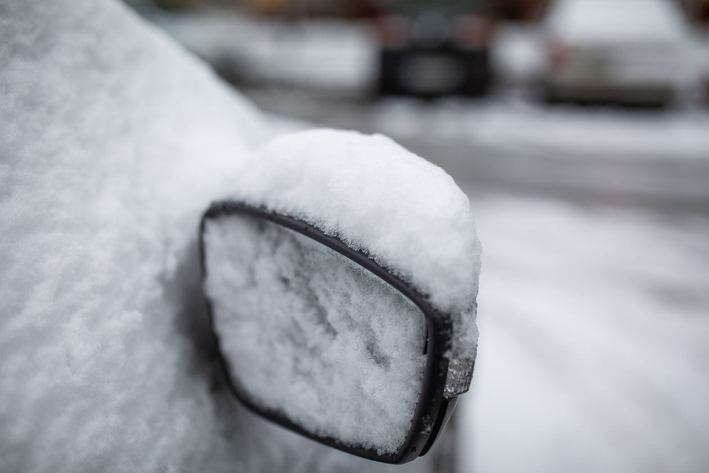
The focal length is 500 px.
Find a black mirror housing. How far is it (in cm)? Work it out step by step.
Position in the image: (435, 349)
Opposite edges: (216, 202), (446, 421)
Size in the image = √((446 - 216)² + (421 - 202)²) = 318 px
Real size ≈ 19.6 cm
Distance = focal length · real size / size in the image = 500 · 19.6 / 318 = 30.8 cm
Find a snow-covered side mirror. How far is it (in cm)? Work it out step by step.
Position in the image: (344, 295)
Opposite edges: (296, 136), (395, 462)
Size in the image = √((395 - 296)² + (462 - 136)²) = 341 px
Real size ≈ 23.9 cm
Distance = focal length · real size / size in the image = 500 · 23.9 / 341 = 35.0 cm
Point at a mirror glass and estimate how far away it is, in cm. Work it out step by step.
Position in the image: (313, 333)
Opposite edges: (205, 227), (409, 427)
Size in the image = √((409 - 205)² + (427 - 227)²) = 286 px
Real size ≈ 21.4 cm
Distance = focal length · real size / size in the image = 500 · 21.4 / 286 = 37.4 cm
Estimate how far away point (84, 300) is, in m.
0.33
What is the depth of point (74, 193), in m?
0.36
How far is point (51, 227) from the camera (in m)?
0.34
